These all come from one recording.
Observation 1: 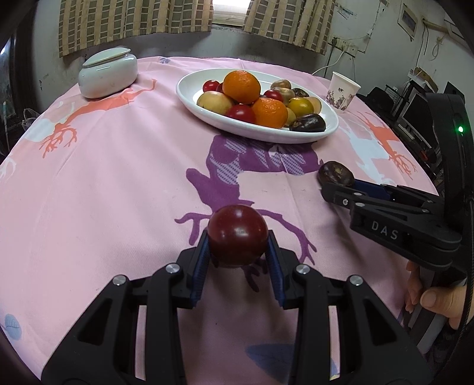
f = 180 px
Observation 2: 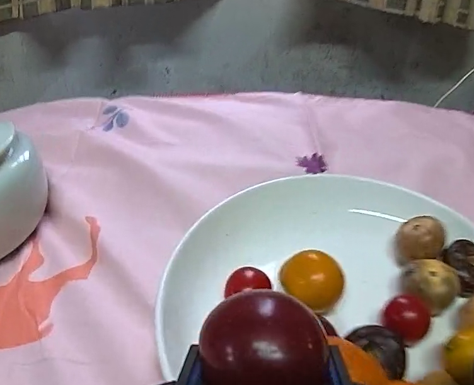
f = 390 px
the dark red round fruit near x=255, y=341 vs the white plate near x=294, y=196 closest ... The dark red round fruit
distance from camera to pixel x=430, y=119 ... 18.2 in
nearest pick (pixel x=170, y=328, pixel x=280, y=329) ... Pixel x=280, y=329
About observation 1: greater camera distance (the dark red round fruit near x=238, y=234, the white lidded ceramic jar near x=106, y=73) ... The white lidded ceramic jar
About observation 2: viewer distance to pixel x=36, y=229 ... 11.6 in
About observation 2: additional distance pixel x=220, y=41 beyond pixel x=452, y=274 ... 25.8 in
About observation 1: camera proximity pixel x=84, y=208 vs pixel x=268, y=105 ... Pixel x=84, y=208
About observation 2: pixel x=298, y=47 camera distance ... 35.2 in
